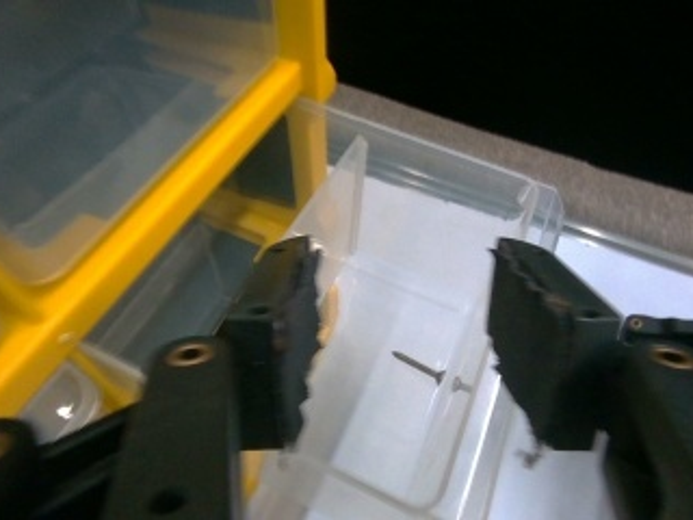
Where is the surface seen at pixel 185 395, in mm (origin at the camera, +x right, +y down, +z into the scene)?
(-21, 18, 63)

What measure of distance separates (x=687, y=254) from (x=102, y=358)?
1325 millimetres

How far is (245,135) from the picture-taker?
0.16 m

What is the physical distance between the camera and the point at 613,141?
1.15 m

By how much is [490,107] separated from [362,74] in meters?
0.36

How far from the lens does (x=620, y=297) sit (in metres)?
0.36

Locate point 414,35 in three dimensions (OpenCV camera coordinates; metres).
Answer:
(0.170, -0.558, 1.162)

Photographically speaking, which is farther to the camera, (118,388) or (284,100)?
(284,100)

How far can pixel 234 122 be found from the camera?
6.03 inches

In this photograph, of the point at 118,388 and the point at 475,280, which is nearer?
the point at 118,388

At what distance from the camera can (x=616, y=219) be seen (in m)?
1.15

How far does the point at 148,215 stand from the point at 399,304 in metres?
0.26

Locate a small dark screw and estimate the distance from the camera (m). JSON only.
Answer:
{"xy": [421, 369], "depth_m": 0.331}

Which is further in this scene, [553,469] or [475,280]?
[475,280]

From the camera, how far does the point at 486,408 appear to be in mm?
315

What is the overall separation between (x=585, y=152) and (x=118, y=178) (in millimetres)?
1308

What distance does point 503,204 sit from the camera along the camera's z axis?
17.6 centimetres

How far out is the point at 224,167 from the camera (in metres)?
0.15
